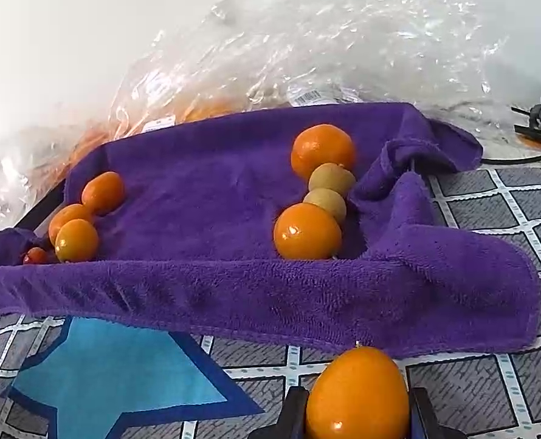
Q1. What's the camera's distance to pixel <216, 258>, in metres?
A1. 0.209 m.

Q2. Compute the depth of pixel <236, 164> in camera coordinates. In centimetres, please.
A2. It's roughly 31.4 cm from the lens.

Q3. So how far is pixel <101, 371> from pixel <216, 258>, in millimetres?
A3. Estimated: 88 mm.

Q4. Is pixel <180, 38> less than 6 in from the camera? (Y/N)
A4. N.

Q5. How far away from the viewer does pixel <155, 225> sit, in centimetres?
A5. It's roughly 26.4 cm from the lens.

